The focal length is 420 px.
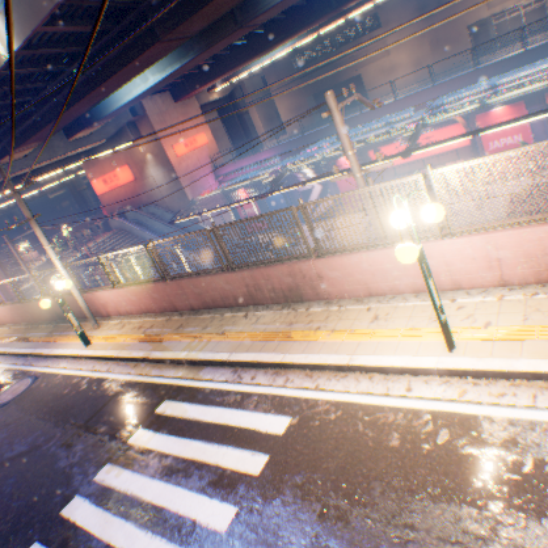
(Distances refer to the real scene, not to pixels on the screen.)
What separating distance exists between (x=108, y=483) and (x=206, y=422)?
1.85 meters

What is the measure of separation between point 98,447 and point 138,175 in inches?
1324

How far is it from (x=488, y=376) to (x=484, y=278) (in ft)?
6.58

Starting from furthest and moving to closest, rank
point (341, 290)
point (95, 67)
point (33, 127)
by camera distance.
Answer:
point (33, 127) → point (95, 67) → point (341, 290)

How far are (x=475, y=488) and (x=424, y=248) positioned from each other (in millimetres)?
3894

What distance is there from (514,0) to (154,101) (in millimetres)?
34014

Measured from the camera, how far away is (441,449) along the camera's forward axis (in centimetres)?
528

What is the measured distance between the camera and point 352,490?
523cm

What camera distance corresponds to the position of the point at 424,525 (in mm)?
4581

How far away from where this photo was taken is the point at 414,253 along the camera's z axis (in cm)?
537

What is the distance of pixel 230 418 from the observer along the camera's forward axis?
7.31m

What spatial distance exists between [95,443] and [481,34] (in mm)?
50340

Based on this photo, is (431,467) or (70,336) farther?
(70,336)

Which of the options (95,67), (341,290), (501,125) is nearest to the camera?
(341,290)

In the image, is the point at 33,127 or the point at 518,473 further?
the point at 33,127

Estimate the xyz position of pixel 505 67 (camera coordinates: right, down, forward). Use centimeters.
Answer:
(1332, -1202, 2445)

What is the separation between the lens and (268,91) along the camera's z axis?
59.0 meters

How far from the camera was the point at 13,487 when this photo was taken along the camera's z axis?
8029mm

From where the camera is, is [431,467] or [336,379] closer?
[431,467]

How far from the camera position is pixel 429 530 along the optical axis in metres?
4.52

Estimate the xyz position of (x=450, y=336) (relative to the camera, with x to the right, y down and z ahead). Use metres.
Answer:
(2.53, 0.88, 6.32)

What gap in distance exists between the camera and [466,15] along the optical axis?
4045cm

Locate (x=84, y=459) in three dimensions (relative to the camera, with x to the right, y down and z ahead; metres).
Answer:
(-3.59, 3.47, 7.92)
